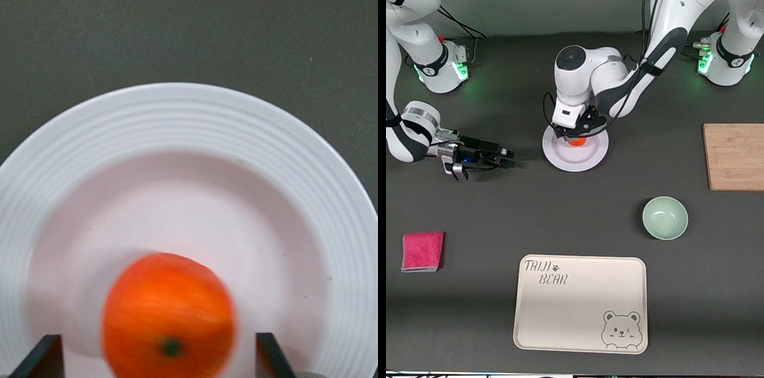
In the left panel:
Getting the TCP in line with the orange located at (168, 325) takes 0.4 cm right and 2.2 cm up.
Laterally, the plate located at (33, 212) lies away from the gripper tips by 6.8 cm left.
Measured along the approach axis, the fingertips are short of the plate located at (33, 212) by 2.7 cm.
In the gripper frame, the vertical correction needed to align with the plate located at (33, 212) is 6.7 cm up.
